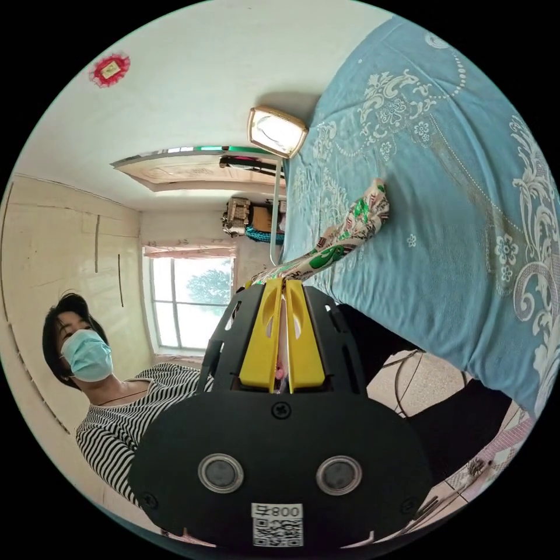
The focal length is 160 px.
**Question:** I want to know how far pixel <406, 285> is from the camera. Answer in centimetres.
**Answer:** About 27.0 cm.

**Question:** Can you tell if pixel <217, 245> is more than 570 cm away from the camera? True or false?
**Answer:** False.

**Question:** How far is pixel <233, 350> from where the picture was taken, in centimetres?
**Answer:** About 7.0 cm.

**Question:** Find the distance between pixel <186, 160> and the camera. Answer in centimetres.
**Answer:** About 124.8 cm.

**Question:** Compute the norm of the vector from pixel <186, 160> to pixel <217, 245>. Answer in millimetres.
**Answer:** About 2183 mm.

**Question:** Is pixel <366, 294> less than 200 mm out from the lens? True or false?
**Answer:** False.

